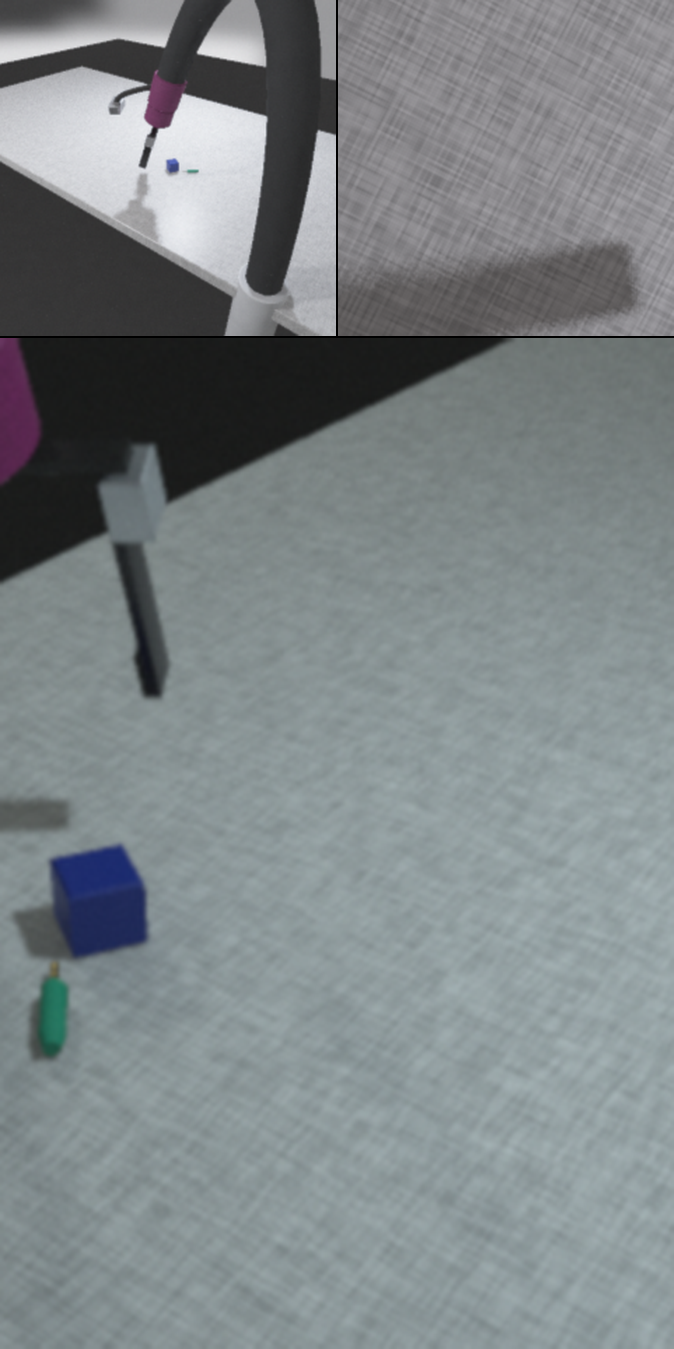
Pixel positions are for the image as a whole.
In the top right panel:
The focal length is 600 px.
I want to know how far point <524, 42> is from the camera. 19.0 cm from the camera.
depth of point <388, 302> I'd estimate 19.8 cm.
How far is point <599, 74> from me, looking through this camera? About 18.9 cm from the camera.
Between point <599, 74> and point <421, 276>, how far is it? 8.6 cm
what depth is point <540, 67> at The camera is 19.0 cm from point <540, 67>.
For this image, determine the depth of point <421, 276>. Roughly 19.7 cm.
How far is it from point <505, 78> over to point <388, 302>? It comes to 8.0 cm.
